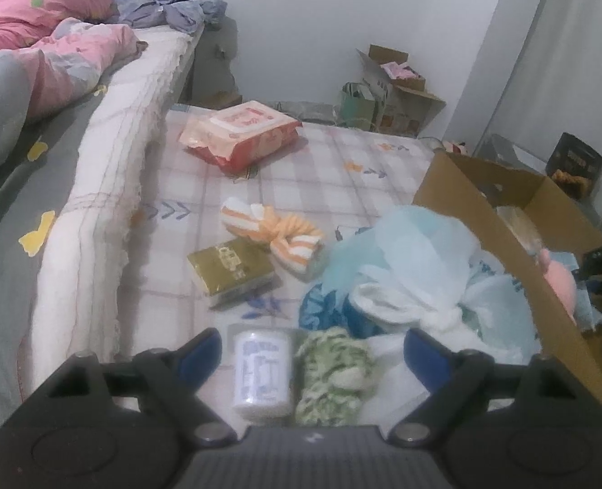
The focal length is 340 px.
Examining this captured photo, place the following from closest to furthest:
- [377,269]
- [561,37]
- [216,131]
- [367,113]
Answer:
[377,269] → [216,131] → [561,37] → [367,113]

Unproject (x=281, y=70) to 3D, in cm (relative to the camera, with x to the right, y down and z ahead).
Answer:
(-12.2, -101.0, 178.1)

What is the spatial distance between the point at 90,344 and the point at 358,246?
26.2 centimetres

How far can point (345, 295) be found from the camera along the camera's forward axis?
0.308 meters

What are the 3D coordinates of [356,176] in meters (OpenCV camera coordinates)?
(0.091, -0.112, 0.546)

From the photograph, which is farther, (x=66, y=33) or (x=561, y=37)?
(x=561, y=37)

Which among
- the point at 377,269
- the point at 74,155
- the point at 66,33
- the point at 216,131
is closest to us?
the point at 377,269

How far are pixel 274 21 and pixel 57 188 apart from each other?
1.706 metres

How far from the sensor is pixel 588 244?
0.411 m

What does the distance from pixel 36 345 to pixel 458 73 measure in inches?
74.24

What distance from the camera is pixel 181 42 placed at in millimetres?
906

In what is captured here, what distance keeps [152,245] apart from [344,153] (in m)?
0.388

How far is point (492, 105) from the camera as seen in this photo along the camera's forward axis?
1519mm

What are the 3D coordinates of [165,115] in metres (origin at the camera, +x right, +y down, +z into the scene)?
(-0.252, -0.239, 0.562)

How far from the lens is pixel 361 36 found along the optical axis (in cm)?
170.1

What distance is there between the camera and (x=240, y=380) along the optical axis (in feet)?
0.740

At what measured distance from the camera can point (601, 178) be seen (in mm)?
998

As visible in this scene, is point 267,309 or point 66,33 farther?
point 66,33

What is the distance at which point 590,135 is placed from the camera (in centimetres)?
101.4

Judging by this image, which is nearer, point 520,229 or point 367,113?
point 520,229

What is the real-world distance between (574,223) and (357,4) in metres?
1.741

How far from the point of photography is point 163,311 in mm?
293

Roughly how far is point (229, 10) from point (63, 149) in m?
1.551
